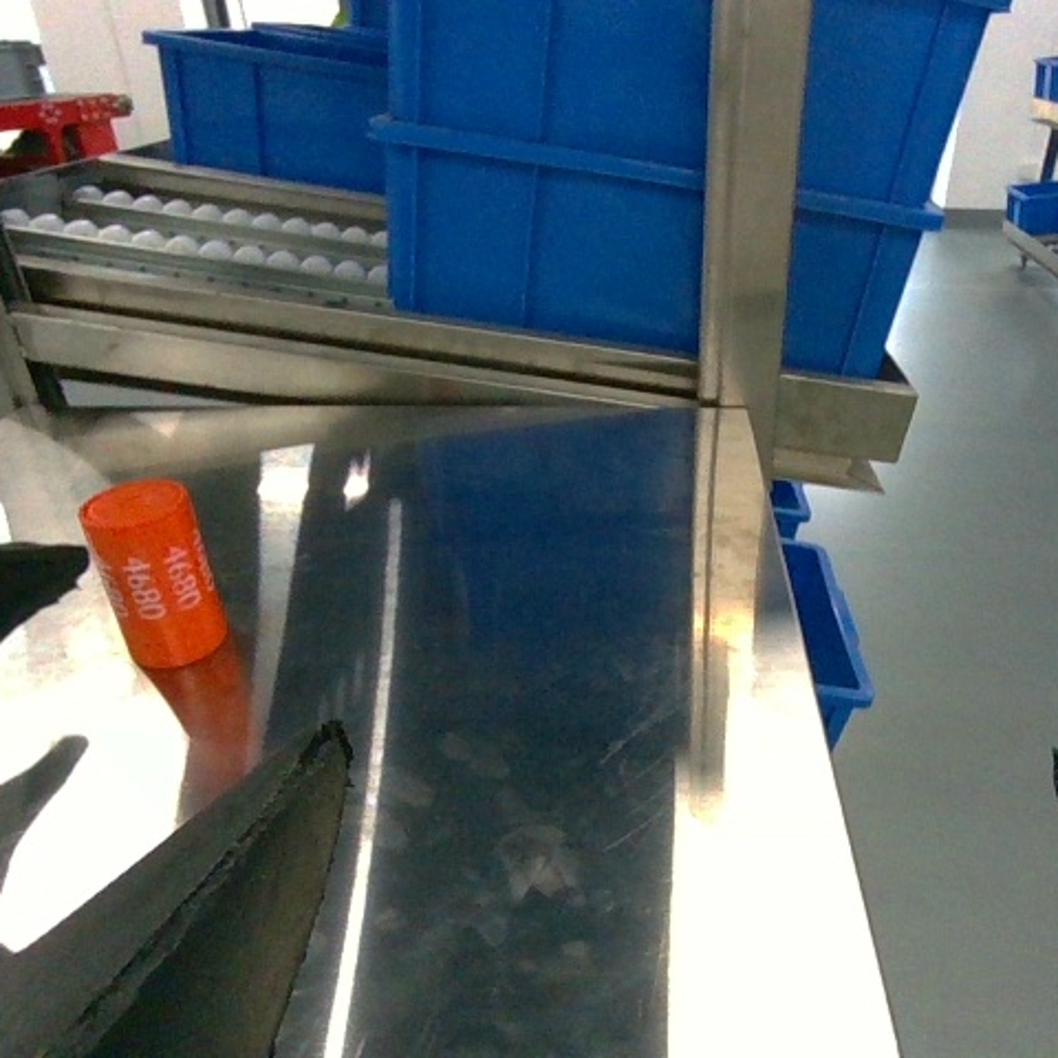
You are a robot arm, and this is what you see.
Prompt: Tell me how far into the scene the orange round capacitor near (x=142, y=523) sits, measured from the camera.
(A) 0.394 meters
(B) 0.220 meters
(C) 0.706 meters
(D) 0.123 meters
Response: (A)

